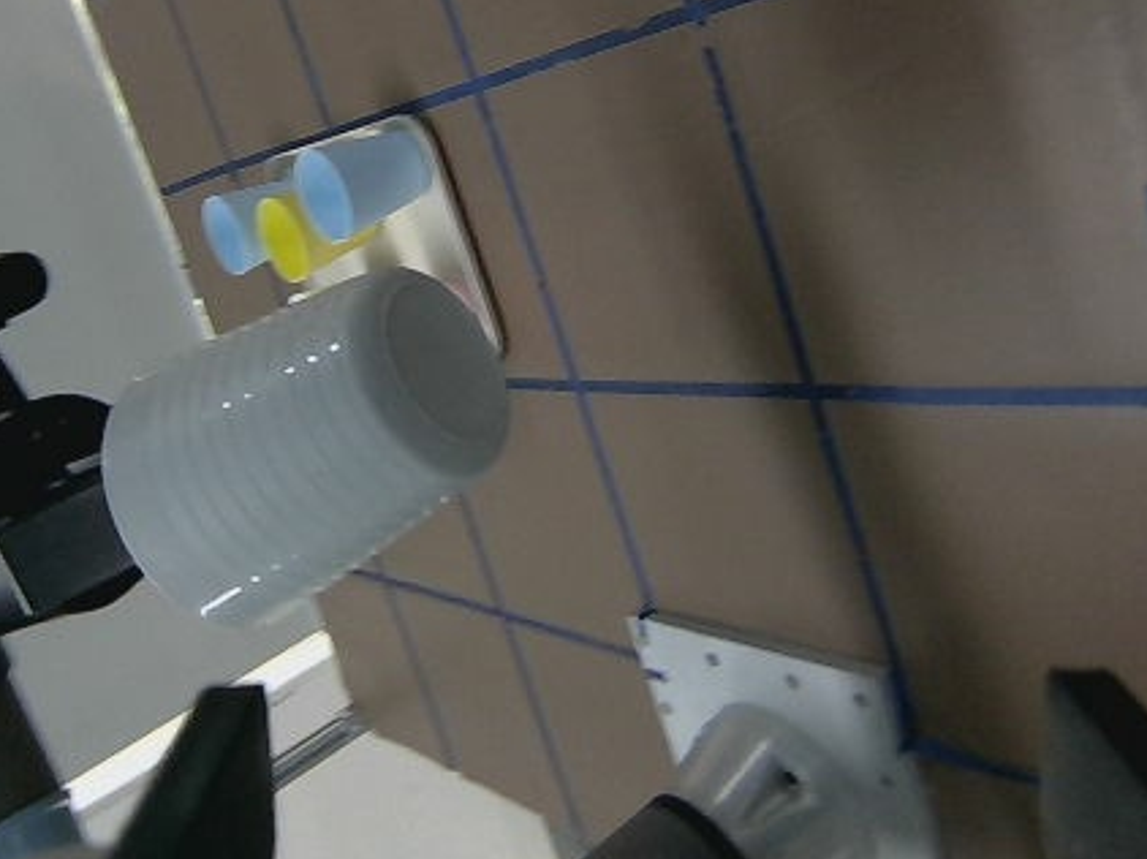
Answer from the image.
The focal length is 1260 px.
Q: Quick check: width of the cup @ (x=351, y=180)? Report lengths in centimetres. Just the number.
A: 6.5
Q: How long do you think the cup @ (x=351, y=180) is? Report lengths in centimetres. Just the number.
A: 10.5
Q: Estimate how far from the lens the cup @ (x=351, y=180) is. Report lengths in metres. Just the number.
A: 0.959
